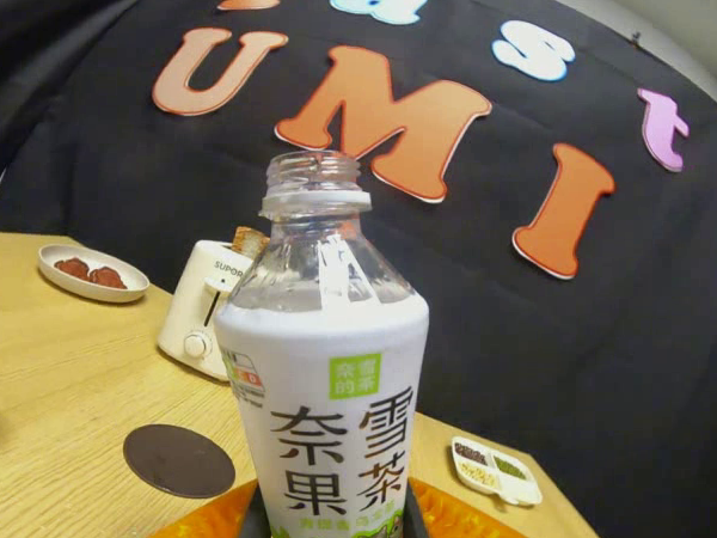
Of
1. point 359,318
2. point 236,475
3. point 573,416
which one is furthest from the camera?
point 573,416

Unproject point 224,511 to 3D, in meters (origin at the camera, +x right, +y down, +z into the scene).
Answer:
(-0.044, 0.091, 0.101)

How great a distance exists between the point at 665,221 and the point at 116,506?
98.3 centimetres

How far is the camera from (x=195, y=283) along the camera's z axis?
1.209ft

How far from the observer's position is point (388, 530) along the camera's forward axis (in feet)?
0.325

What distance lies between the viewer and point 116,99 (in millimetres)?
740

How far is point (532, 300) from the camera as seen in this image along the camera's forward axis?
0.647m

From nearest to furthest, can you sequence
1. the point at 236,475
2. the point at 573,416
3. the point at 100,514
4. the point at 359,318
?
the point at 359,318, the point at 100,514, the point at 236,475, the point at 573,416

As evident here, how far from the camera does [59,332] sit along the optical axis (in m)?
0.286

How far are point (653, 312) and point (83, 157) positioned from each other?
1319 millimetres

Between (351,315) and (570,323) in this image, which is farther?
(570,323)

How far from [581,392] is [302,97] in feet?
2.752

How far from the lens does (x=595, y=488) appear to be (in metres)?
0.613

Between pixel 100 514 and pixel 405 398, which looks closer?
pixel 405 398

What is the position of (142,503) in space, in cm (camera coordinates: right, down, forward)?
(-12.6, 15.2, 16.2)

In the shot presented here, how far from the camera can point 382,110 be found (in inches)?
26.71

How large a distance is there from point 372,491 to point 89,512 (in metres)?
0.175

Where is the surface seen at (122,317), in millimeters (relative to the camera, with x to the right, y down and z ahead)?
(-270, 55, 389)

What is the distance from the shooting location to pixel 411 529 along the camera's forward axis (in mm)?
96

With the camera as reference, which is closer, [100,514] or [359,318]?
[359,318]

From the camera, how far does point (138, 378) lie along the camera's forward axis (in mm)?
286

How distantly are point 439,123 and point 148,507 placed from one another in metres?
0.741

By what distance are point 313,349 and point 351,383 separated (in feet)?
0.042
